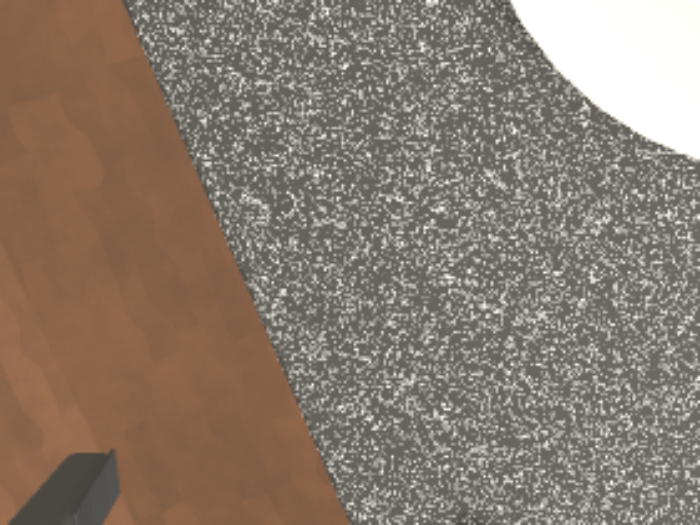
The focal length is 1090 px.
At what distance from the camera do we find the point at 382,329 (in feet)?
1.503

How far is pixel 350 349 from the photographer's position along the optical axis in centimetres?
46.2

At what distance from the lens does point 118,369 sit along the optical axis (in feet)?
4.055

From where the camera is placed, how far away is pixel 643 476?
463 mm

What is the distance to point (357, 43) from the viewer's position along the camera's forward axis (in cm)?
42.5

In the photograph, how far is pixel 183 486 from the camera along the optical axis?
1.268 meters

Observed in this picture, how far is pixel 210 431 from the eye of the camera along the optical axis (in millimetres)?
1245

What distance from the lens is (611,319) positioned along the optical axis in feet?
1.461
